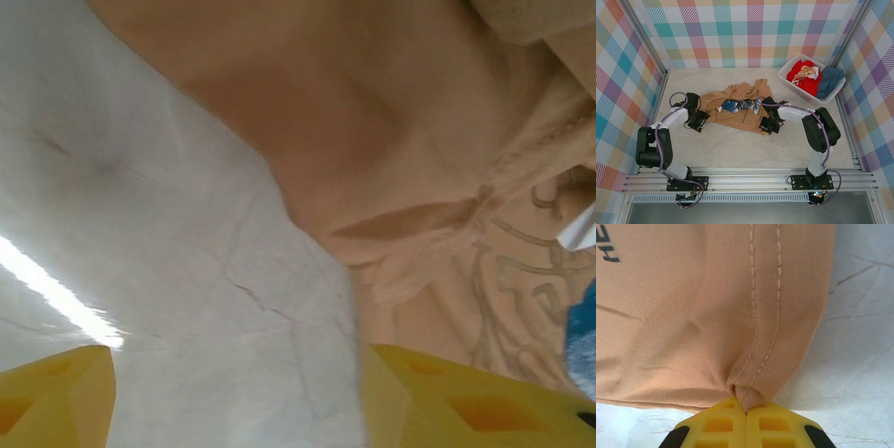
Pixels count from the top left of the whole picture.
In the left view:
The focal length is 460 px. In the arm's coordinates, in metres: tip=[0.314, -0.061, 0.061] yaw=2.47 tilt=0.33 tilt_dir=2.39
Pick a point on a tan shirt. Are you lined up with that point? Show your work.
Tan shirt: at (335, 66)
Spot straight below the gripper: (186, 256)
Gap right in the image ~ 0.034 m
Gap up in the image ~ 0.052 m
Image right, in the arm's axes = (cos(yaw), sin(yaw)) = (cos(2.47), sin(2.47)) = (-0.783, 0.622)
Image up, in the arm's axes = (-sin(yaw), cos(yaw)) = (-0.622, -0.783)
Move = gap right * image right + gap up * image up = 0.034 * (-0.783, 0.622) + 0.052 * (-0.622, -0.783) = (-0.059, -0.020) m
Goal = tip + move = (0.314, -0.061) + (-0.059, -0.020) = (0.255, -0.081) m
Length of the move = sqrt((-0.059)**2 + (-0.020)**2) = 0.062 m
Lined up (within 0.02 m)? 0.062 >= 0.02, so no
